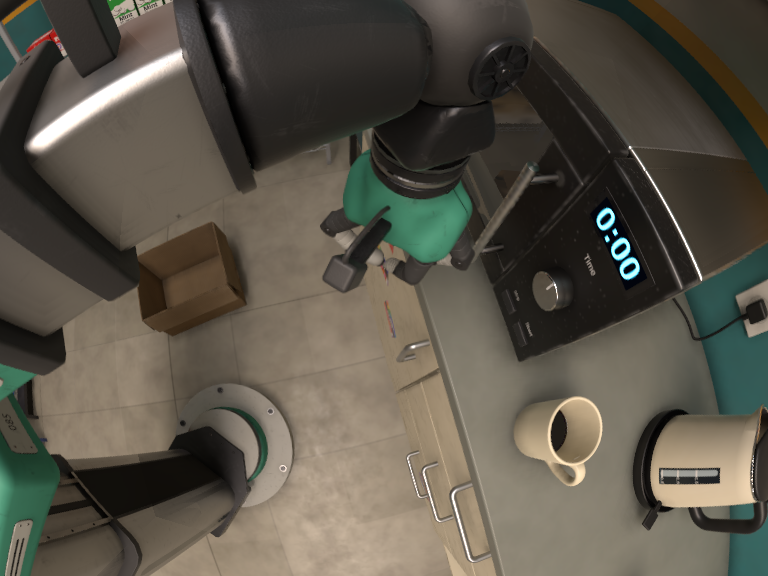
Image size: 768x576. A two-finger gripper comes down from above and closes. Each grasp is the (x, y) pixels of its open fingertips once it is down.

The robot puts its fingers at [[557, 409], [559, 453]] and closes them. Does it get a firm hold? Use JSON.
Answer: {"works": false, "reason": "too_narrow"}

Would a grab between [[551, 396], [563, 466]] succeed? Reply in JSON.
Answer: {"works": true}

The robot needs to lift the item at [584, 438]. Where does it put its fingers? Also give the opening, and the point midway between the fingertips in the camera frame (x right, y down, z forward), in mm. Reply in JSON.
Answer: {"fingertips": [[557, 467], [564, 394]], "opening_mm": 90, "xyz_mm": [211, 169, 338]}

